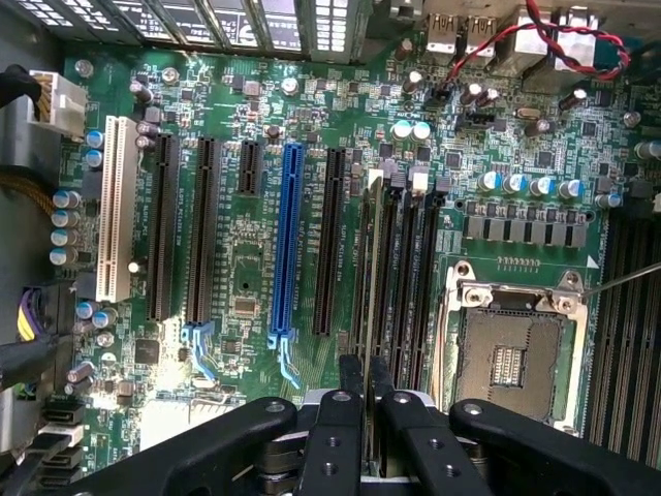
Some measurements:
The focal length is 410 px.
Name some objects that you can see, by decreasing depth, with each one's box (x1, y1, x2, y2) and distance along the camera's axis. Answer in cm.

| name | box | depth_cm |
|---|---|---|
| green computer motherboard | [64, 44, 656, 473] | 20.0 |
| white power connector | [27, 70, 88, 138] | 17.5 |

